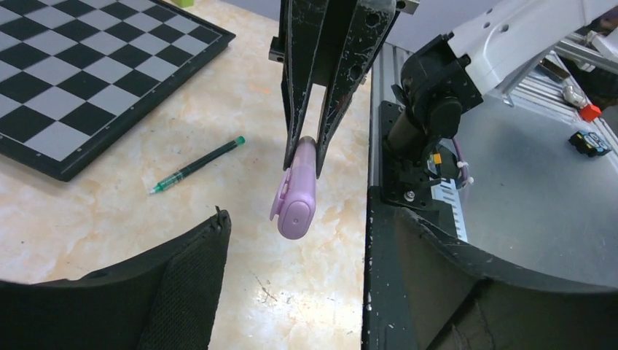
Is the green pen near column 196, row 165 less than 52 centimetres from where the fingers end?
Answer: Yes
